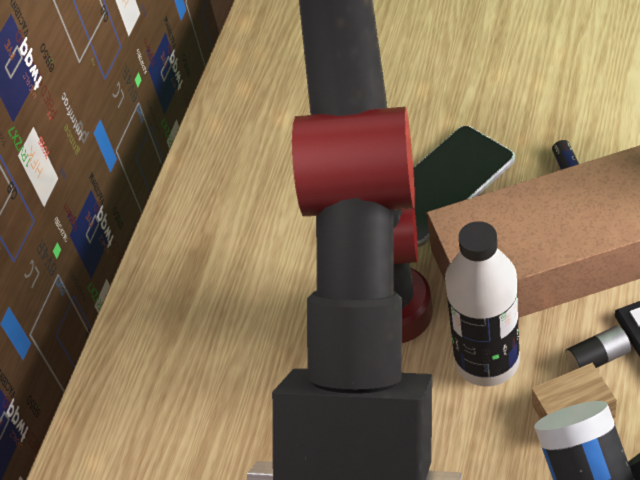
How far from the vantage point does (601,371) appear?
1.05m

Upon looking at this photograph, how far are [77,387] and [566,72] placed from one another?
602 millimetres

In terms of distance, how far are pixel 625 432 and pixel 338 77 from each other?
1.686ft

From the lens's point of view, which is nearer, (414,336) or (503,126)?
(414,336)

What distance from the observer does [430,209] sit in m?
1.18

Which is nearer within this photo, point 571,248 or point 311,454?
point 311,454

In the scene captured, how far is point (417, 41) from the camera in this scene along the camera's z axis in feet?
4.42

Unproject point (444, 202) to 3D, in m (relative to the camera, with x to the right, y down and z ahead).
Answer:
(0.122, -0.037, 1.187)

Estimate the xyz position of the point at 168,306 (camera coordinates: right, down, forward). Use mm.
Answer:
(-147, 64, 1168)

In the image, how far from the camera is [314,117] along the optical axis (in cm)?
63.0

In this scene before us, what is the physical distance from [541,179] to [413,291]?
6.35 inches

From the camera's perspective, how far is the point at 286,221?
121.3 centimetres

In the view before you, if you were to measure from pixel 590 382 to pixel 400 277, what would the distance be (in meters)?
0.18

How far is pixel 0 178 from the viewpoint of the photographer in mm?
1104

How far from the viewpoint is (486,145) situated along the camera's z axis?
4.019 ft

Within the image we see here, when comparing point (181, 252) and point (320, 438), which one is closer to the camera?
point (320, 438)

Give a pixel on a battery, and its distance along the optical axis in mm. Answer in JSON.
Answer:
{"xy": [599, 348], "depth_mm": 1039}

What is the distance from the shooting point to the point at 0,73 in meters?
1.08
